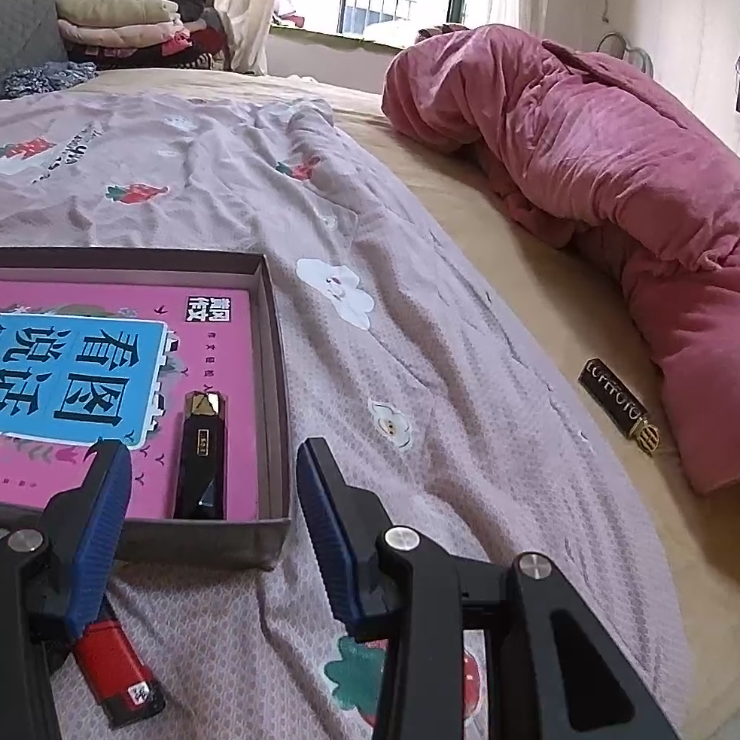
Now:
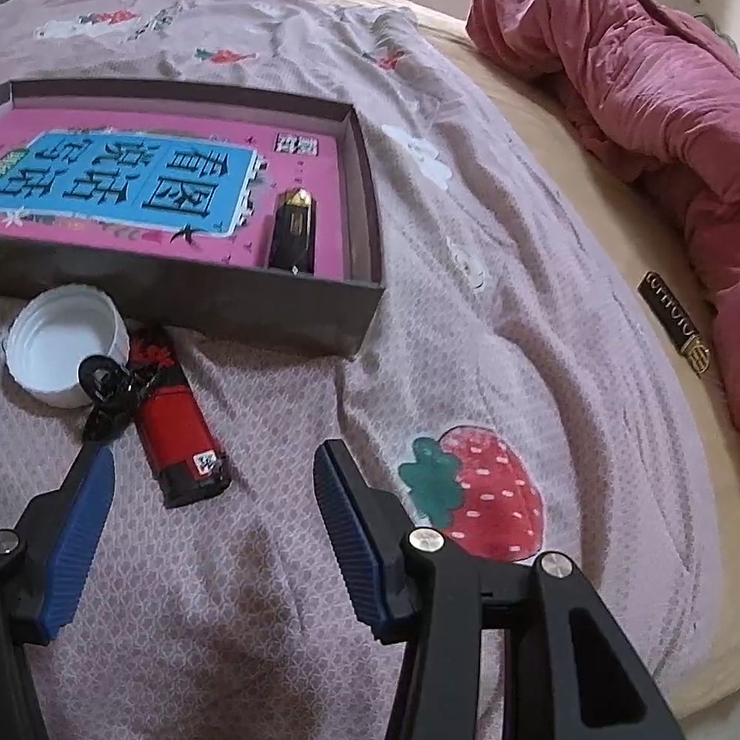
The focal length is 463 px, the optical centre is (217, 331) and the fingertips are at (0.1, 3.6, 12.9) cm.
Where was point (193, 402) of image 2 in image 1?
[122, 636]
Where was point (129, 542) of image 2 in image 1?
out of view
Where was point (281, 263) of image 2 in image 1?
[189, 500]
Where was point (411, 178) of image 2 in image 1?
[328, 335]
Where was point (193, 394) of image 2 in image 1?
[121, 626]
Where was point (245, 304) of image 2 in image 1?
[160, 541]
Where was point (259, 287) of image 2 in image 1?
[171, 529]
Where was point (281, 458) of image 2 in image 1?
[211, 674]
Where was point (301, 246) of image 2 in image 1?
[210, 471]
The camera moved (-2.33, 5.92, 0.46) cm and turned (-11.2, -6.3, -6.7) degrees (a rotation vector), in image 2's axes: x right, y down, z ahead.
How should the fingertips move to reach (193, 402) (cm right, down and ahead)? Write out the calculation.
Same point in image 1: (122, 636)
Lens distortion: too large to triangulate
Depth ≈ 17.3 cm
Right of the camera = (x − centre x) × depth ÷ focal length = (193 − 217) × 17.3 ÷ 463 = -0.9 cm
Down from the camera = (y − centre y) × depth ÷ focal length = (402 − 331) × 17.3 ÷ 463 = 2.7 cm
Offset = (right, down, depth) − fingertips = (-0.9, 2.7, 17.3) − (0.1, 3.6, 12.9) = (-1.0, -0.9, 4.4) cm
Between the fingers? no
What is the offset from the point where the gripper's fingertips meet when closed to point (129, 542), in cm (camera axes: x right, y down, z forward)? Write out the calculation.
Same point in image 1: out of view, so can't triangulate
Depth ≈ 13.8 cm
Right of the camera ≈ -2.9 cm
Down from the camera ≈ 6.9 cm
Offset = (right, down, depth) − fingertips = (-2.9, 6.9, 13.8) − (0.1, 3.6, 12.9) = (-3.0, 3.3, 0.9) cm
Between the fingers? no
